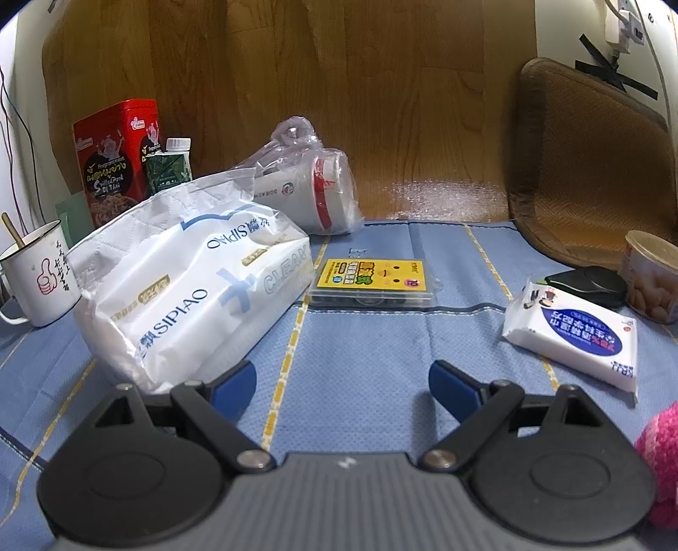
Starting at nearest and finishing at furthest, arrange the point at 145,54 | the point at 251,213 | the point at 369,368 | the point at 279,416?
the point at 279,416 → the point at 369,368 → the point at 251,213 → the point at 145,54

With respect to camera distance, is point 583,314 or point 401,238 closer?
point 583,314

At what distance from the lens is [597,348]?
0.469 ft

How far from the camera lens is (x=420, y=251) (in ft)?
0.939

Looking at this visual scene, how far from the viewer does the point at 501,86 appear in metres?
0.316

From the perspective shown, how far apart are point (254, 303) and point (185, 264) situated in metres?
0.047

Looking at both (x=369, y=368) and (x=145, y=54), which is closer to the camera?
(x=369, y=368)

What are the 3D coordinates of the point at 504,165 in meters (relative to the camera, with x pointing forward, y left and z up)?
(0.372, -0.220, 0.169)

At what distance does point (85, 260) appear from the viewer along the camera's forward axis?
110 mm

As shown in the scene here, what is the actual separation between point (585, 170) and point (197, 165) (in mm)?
551

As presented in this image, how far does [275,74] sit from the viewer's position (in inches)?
12.59

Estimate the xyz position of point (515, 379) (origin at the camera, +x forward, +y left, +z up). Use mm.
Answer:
(150, -93, -50)

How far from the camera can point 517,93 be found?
315 mm

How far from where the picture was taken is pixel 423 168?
1.268ft

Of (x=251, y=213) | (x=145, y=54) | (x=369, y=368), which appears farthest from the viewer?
(x=145, y=54)

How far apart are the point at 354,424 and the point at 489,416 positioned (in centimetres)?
8.2

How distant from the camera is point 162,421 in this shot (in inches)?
3.11

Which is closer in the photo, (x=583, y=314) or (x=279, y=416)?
(x=279, y=416)

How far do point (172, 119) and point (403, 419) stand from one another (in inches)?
17.66

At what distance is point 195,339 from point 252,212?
107mm

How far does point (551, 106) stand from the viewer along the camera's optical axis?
29.9 cm

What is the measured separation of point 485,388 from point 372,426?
6.6 cm

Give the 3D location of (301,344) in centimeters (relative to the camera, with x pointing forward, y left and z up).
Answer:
(18.7, 2.7, -3.5)
